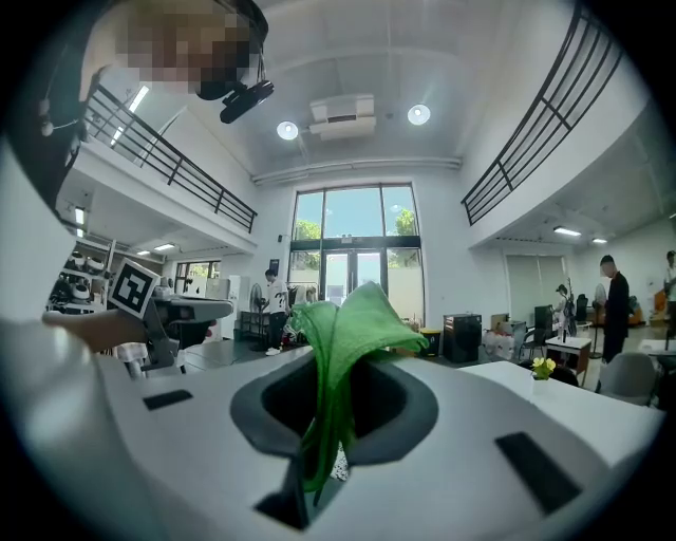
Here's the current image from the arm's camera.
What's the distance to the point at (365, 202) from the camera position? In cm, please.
425.9 cm
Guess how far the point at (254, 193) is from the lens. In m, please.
4.415 m
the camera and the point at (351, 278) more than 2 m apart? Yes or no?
Yes
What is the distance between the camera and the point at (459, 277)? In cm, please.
317.1 cm
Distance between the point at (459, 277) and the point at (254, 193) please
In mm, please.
6138 mm
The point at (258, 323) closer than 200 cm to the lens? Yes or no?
No
